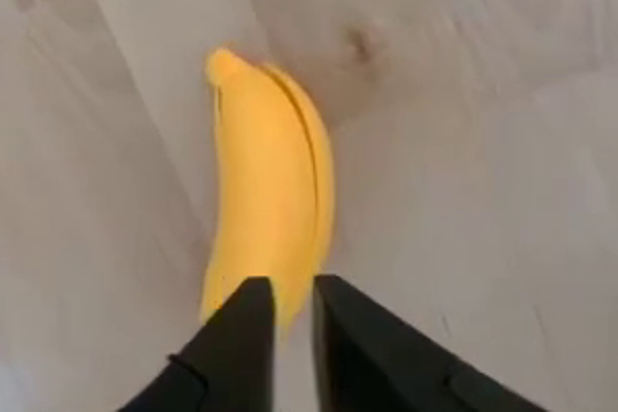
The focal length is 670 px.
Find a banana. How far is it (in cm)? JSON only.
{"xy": [270, 134], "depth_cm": 20.0}
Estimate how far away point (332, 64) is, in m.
0.210
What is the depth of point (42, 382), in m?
0.271
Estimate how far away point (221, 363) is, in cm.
7.3
